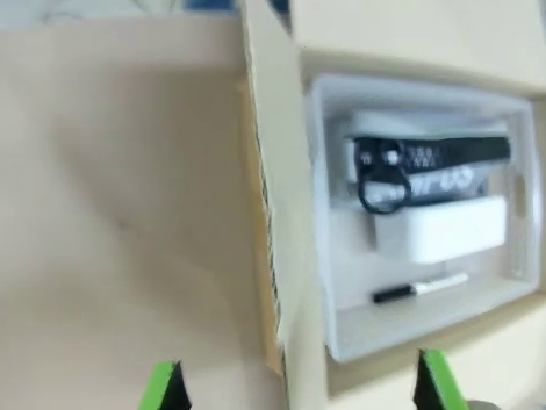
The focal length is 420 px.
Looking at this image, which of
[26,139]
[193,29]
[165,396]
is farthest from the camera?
[193,29]

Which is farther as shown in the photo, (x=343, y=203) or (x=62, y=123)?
(x=343, y=203)

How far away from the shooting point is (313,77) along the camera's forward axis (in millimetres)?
329

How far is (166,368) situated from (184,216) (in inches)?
8.65

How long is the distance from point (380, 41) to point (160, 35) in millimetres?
178

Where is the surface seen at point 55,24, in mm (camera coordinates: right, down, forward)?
(-176, -150, 292)

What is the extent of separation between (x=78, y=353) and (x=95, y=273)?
0.223 feet

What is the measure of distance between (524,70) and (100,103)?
16.55 inches

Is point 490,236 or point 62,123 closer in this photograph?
point 62,123

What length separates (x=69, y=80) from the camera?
0.977 feet

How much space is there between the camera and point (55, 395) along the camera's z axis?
288 millimetres

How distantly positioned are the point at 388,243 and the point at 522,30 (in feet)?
0.95

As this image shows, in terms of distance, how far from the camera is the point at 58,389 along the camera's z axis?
0.949 feet

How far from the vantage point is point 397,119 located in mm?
358

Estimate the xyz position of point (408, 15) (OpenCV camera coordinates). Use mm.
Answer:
(111, -157, 313)

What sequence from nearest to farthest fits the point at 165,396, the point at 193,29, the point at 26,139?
the point at 165,396, the point at 26,139, the point at 193,29

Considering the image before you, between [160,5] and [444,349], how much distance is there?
124.6 centimetres

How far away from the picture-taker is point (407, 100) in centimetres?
36.2

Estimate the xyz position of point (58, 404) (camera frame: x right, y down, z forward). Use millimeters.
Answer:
(-177, 161, 288)

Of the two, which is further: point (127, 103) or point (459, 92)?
point (459, 92)

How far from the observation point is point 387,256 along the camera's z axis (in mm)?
395

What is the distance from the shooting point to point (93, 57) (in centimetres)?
30.5

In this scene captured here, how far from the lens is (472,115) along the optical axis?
40.7 centimetres
